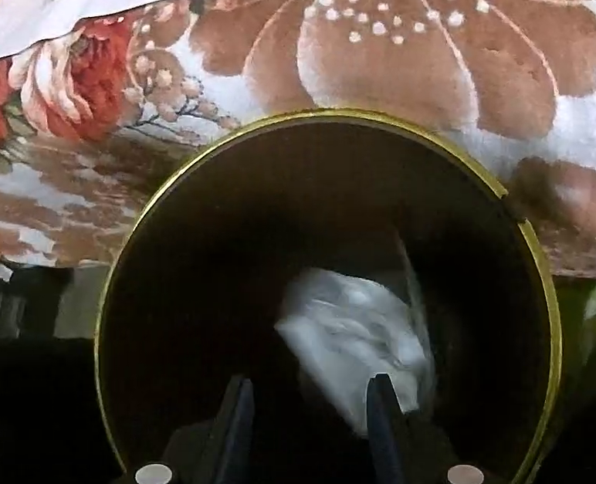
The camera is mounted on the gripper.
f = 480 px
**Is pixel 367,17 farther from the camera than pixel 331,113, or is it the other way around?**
pixel 331,113

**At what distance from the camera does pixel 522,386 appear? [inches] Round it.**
7 inches

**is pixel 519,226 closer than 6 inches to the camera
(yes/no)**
no

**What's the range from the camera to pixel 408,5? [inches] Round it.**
7 inches

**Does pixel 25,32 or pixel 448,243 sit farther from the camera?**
pixel 25,32

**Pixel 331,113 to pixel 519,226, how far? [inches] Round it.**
4 inches

